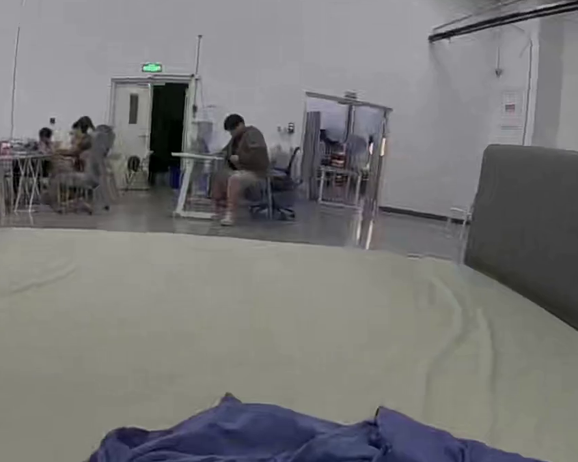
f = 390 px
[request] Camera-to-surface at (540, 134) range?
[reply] about 6.61 m
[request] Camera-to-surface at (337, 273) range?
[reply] about 1.10 m
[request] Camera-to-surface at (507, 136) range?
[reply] about 7.23 m
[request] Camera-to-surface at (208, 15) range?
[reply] about 6.34 m
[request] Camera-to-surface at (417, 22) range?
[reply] about 7.02 m
